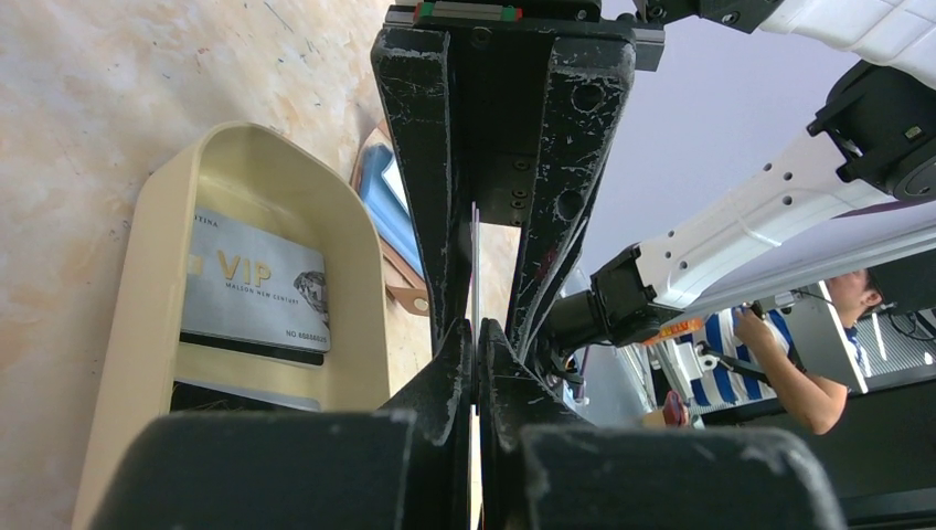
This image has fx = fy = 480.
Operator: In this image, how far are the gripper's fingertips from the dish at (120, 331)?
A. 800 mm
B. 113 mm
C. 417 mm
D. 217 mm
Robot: B
